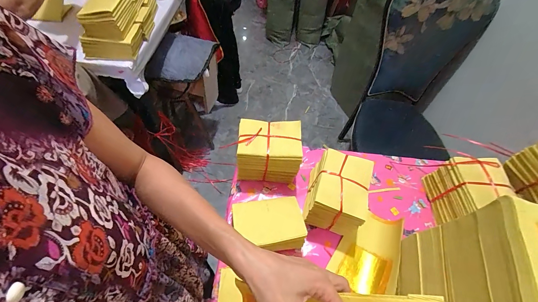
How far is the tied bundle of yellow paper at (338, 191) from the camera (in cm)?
62.0
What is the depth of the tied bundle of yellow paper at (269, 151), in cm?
66.7
